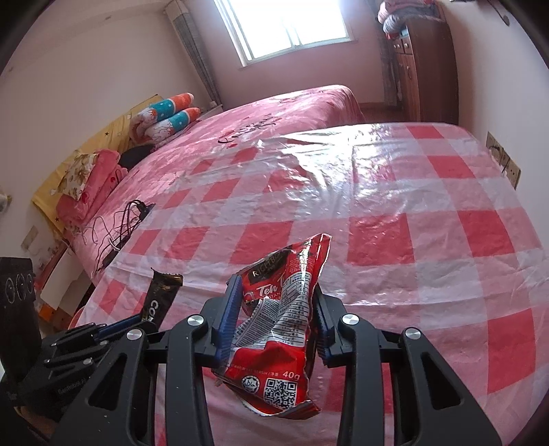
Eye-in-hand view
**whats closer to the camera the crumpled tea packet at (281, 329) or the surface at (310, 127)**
The crumpled tea packet at (281, 329).

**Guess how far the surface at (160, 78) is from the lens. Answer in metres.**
1.948 meters.

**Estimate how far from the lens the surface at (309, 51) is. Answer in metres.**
1.789 meters.

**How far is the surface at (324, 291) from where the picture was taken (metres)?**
0.152 meters.

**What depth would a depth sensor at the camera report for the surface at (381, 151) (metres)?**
0.260 meters.

